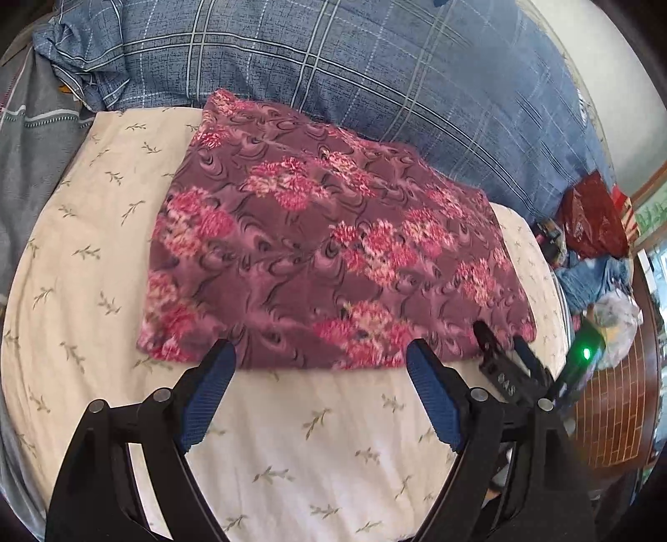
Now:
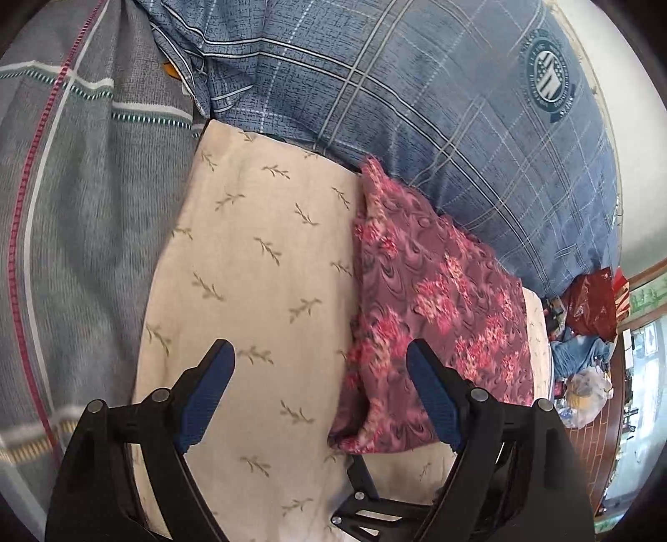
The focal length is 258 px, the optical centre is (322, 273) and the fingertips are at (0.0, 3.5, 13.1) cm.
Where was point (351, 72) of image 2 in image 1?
[192, 36]
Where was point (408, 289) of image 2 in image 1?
[235, 171]
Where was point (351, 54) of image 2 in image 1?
[188, 24]
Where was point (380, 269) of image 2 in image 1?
[197, 160]
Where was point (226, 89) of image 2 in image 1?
[111, 89]
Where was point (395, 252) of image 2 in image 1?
[218, 143]
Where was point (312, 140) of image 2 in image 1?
[187, 103]
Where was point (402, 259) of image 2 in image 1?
[235, 151]
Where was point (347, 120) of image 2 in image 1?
[204, 73]
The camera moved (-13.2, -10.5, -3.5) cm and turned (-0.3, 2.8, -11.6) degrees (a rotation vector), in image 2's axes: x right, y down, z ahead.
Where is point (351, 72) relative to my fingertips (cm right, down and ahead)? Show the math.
In image 1: (192, 36)
Lens distortion: too large to triangulate
Estimated depth ≈ 20.3 cm
Right of the camera ≈ 3.0 cm
Down from the camera ≈ -20.6 cm
Offset = (right, down, depth) - fingertips = (3.0, -20.6, 20.3) - (0.0, 3.5, 13.1) = (3.0, -24.1, 7.2) cm
Is that point where the fingertips would close? no
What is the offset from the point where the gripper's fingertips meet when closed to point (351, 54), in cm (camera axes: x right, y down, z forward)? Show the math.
In image 1: (188, 24)
Lens distortion: too large to triangulate
Estimated depth ≈ 18.8 cm
Right of the camera ≈ 2.9 cm
Down from the camera ≈ -22.1 cm
Offset = (right, down, depth) - fingertips = (2.9, -22.1, 18.8) - (0.0, 3.5, 13.1) = (2.9, -25.6, 5.7) cm
Is that point where the fingertips would close? no
